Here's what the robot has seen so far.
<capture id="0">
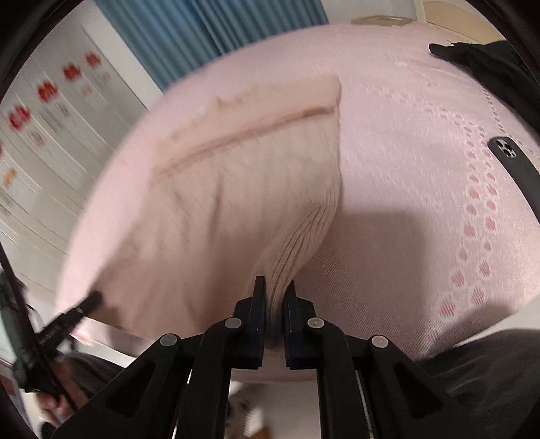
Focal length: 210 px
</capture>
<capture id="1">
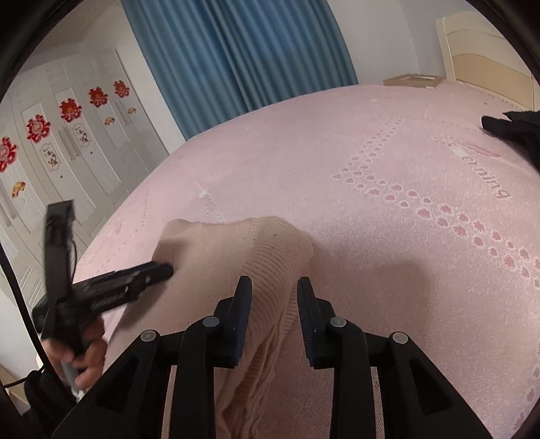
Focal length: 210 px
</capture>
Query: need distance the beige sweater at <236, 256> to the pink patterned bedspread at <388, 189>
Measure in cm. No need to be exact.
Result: The actual distance between the beige sweater at <236, 256> and the pink patterned bedspread at <388, 189> is close to 22 centimeters.
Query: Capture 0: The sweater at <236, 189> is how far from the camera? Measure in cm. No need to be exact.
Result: Judging by eye, the sweater at <236, 189> is 25 centimeters from the camera.
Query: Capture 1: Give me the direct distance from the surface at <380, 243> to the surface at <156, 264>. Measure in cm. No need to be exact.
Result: In the real scene, the surface at <380, 243> and the surface at <156, 264> are separated by 24 centimeters, point to point.
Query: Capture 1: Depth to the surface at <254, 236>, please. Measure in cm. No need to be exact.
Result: Relative to the camera, the surface at <254, 236> sits at a depth of 19 centimeters.
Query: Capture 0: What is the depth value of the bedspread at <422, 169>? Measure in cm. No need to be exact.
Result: Looking through the camera, the bedspread at <422, 169> is about 18 centimeters away.
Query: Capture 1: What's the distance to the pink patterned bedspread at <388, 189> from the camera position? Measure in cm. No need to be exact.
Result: The camera is separated from the pink patterned bedspread at <388, 189> by 25 centimeters.
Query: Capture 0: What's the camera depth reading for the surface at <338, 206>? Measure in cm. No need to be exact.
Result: The estimated depth of the surface at <338, 206> from the camera is 20 centimeters.
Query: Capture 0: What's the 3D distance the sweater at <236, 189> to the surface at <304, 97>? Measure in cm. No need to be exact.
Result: The segment joining the sweater at <236, 189> and the surface at <304, 97> has a length of 22 centimeters.
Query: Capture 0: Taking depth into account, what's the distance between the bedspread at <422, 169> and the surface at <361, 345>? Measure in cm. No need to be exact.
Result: The estimated distance from the surface at <361, 345> to the bedspread at <422, 169> is 20 centimeters.
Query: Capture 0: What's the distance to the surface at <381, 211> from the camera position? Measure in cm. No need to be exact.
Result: In camera coordinates, the surface at <381, 211> has a depth of 18 centimeters.
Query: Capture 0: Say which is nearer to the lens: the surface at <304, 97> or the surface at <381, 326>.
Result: The surface at <304, 97> and the surface at <381, 326> differ in depth, and the closer of them is the surface at <381, 326>.
